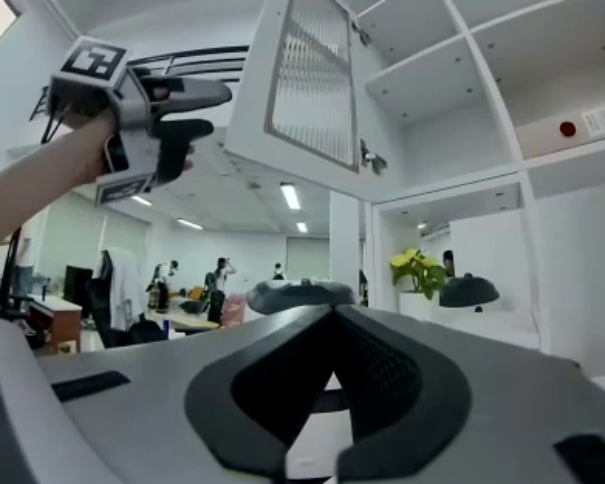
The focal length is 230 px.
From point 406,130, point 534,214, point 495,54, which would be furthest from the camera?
point 406,130

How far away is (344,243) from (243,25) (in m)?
3.04

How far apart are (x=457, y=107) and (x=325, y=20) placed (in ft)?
1.42

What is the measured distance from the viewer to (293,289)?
3.147 ft

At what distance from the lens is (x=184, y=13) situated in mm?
2148

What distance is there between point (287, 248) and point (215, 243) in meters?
1.53

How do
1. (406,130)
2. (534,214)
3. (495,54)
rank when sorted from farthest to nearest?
(406,130) > (495,54) > (534,214)

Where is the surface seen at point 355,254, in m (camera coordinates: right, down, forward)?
(0.369, 0.094, 1.644)

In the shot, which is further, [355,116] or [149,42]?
[149,42]

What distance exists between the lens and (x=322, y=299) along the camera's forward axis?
36.67 inches

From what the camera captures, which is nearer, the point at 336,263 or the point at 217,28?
the point at 336,263

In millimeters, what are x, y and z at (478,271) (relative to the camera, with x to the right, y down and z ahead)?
(1039, 220, 1187)

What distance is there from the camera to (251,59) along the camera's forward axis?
0.27m

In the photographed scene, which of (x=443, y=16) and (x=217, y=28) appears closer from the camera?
(x=443, y=16)

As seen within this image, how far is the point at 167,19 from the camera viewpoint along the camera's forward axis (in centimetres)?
214.3

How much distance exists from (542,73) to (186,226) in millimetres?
5693

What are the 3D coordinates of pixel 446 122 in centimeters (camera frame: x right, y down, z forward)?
(40.3, -32.5, 52.1)

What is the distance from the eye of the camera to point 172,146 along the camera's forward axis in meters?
0.24

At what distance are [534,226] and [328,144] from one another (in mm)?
345

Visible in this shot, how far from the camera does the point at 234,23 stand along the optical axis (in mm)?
2216

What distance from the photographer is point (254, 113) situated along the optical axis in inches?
11.00

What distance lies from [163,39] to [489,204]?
381.9 cm

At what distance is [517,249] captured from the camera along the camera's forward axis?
89.9cm
